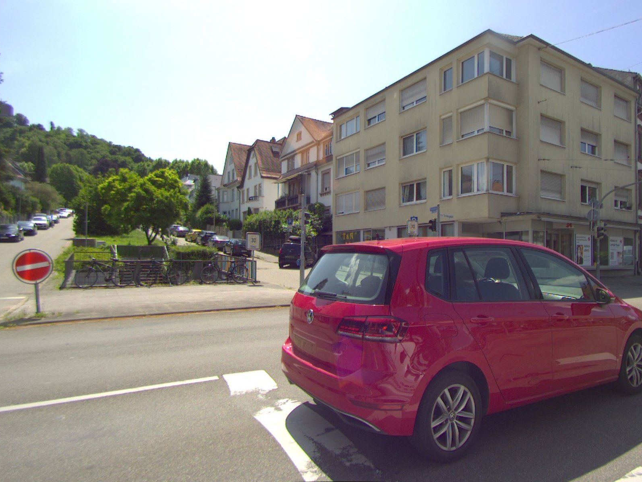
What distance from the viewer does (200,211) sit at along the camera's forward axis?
198 ft

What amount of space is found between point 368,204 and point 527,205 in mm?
11151

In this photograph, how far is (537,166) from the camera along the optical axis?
20780 mm

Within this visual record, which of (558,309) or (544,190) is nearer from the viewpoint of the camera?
(558,309)

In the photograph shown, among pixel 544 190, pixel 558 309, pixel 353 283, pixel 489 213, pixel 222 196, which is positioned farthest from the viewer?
pixel 222 196

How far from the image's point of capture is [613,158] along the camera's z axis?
84.2ft

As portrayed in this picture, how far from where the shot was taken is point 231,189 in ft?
218

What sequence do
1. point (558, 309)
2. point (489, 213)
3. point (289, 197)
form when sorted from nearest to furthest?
point (558, 309)
point (489, 213)
point (289, 197)

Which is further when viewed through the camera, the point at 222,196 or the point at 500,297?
the point at 222,196

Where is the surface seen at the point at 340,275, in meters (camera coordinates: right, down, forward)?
(0.13, 0.22, 2.57)

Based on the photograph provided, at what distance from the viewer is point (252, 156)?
5718 cm

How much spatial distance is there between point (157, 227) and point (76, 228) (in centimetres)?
1838

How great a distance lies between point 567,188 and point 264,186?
127 ft

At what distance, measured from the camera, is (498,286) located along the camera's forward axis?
3.20 metres

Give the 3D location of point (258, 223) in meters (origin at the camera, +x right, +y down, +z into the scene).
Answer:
(-6.26, -1.70, 40.45)

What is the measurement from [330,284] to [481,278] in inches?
55.7

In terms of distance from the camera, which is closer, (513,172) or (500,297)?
(500,297)

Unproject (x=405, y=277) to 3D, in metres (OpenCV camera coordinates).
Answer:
(0.63, 0.26, 2.90)

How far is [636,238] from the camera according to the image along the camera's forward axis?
28010 mm

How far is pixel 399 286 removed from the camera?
104 inches

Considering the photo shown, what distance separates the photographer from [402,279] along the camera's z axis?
274cm

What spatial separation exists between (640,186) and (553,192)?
12.7m

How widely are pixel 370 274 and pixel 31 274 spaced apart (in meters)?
8.54
